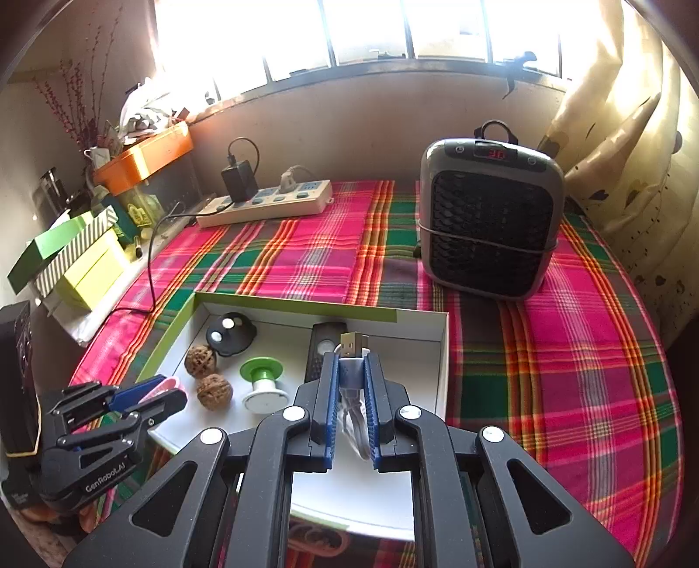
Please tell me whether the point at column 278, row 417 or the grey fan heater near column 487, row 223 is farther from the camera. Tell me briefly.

Farther: the grey fan heater near column 487, row 223

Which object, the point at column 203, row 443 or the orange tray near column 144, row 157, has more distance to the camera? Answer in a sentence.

The orange tray near column 144, row 157 is deeper.

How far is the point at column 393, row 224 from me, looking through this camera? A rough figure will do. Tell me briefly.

Looks like 33 cm.

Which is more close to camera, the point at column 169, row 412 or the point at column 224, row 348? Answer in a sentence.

It's the point at column 169, row 412.

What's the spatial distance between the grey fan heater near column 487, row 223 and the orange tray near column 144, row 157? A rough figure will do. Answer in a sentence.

I'd say 58 cm.

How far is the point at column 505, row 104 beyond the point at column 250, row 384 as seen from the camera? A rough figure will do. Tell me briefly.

Just about 10 cm.

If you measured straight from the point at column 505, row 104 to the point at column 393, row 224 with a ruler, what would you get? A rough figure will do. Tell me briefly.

Best guess: 30 cm.

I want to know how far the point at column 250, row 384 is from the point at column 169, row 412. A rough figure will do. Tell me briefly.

About 7 cm.

